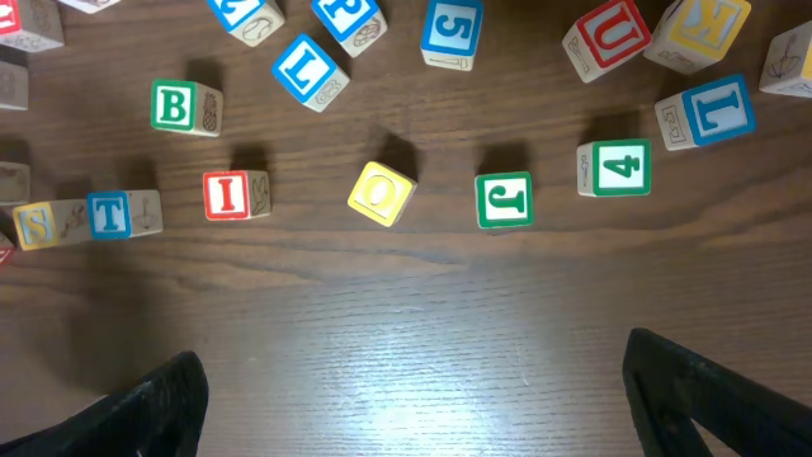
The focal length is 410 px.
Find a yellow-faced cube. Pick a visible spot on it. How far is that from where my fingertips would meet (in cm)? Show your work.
Where the fingertips would meet: at (401, 377), depth ~ 9.5 cm
Yellow-faced cube: at (385, 188), depth ~ 23.9 cm
Ahead = object depth - fingertip depth = 23.9 - 9.5 = 14.4 cm
Right of the fingertips ~ -1.0 cm
Down from the fingertips ~ -5.7 cm
Total distance = sqrt(ahead**2 + right**2 + down**2) = sqrt(14.4**2 + (-1.0)**2 + (-5.7)**2) = 15.5 cm
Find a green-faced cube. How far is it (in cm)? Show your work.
Location: (613, 160)
Edge pixels: (614, 141), (614, 196)
Apparent size = 196 - 141 = 55 px
Actual size ~ 2.9 cm
Depth = focal length * actual size / apparent size = 410 * 2.9 / 55 = 21.6 cm
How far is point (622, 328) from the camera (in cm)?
26.0
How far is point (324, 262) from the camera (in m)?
0.28
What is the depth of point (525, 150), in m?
0.26
